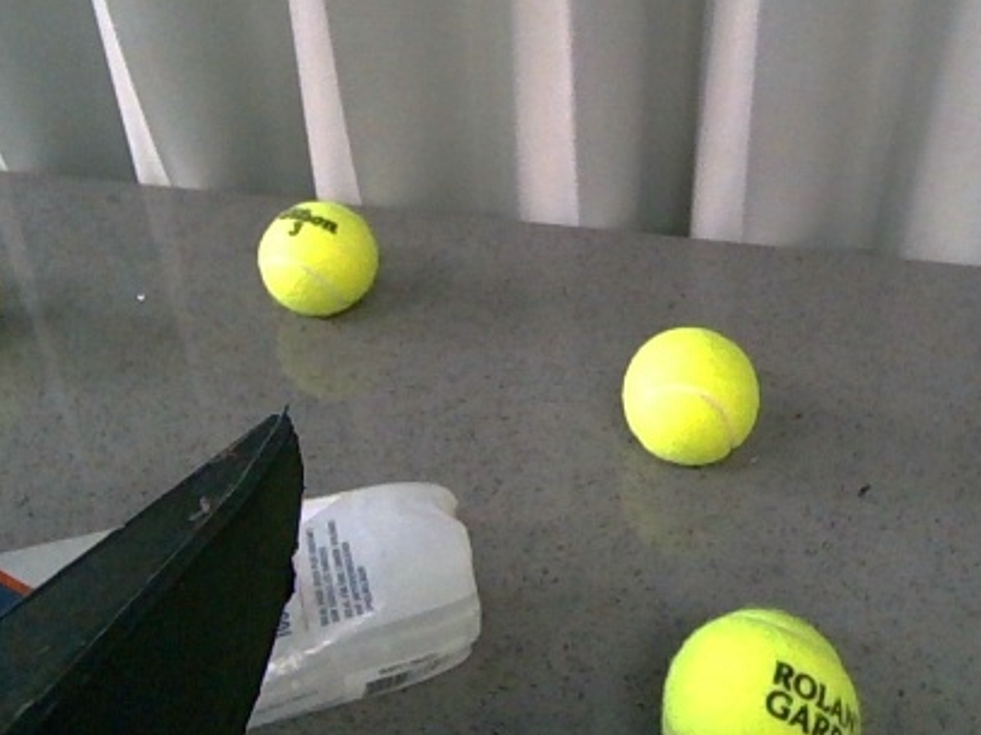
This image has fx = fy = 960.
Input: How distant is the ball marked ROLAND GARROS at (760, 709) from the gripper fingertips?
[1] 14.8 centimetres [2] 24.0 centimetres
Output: [2]
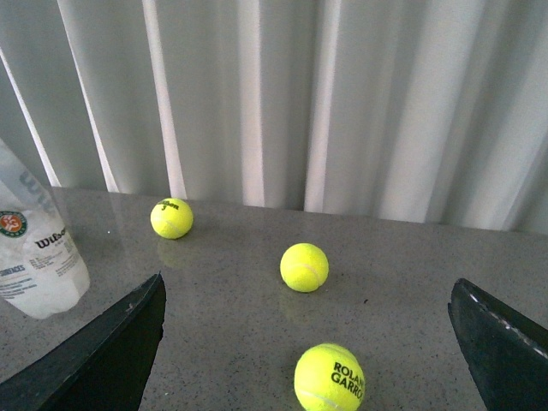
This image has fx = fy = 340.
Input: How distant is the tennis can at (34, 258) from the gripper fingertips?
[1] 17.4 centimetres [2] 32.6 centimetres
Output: [2]
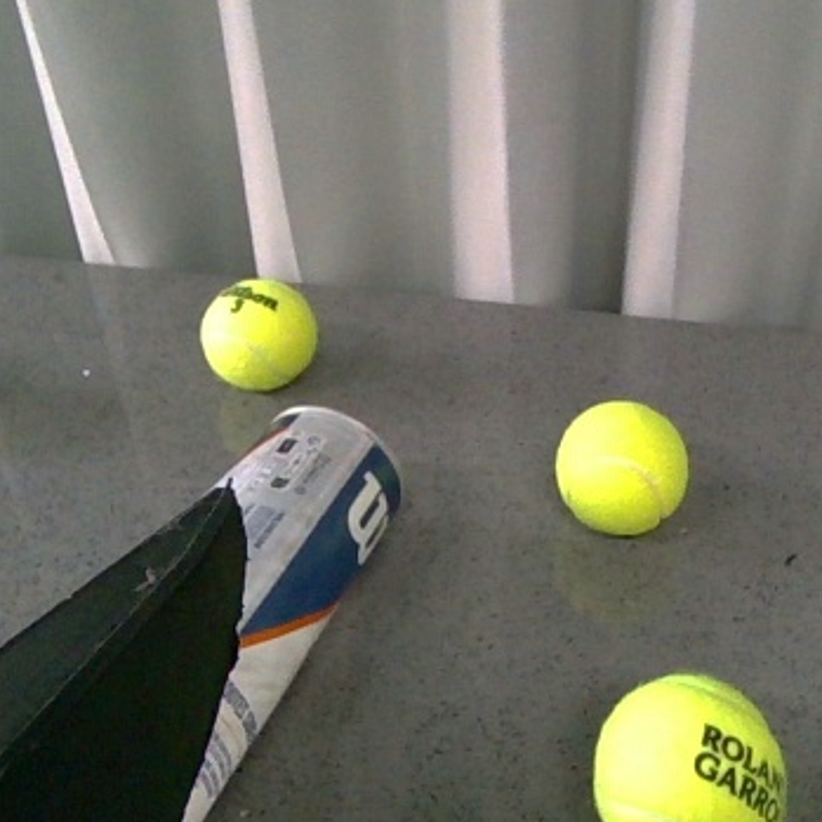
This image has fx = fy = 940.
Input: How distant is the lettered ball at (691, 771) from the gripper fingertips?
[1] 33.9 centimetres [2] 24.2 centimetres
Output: [2]
